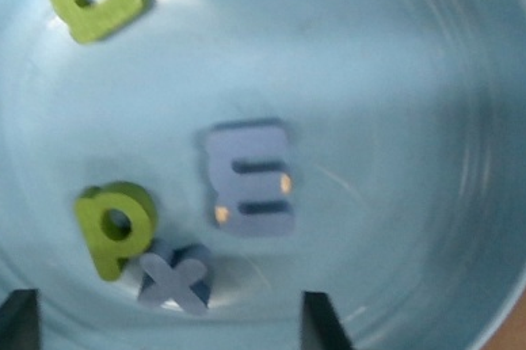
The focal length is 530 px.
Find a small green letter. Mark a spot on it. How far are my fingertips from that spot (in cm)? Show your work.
Where the fingertips would meet: at (169, 328), depth ≈ 16.4 cm
Small green letter: at (114, 215), depth ≈ 17.3 cm
Ahead = object depth − fingertip depth = 17.3 − 16.4 = 0.9 cm
Right of the fingertips ≈ -1.9 cm
Down from the fingertips ≈ -3.4 cm
Total distance = √(ahead² + right² + down²) = √(0.9² + (-1.9)² + (-3.4)²) = 4.0 cm
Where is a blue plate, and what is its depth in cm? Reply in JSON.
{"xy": [340, 0], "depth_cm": 14.5}
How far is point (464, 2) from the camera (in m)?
0.13
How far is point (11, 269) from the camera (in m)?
0.19
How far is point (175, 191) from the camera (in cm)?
17.1
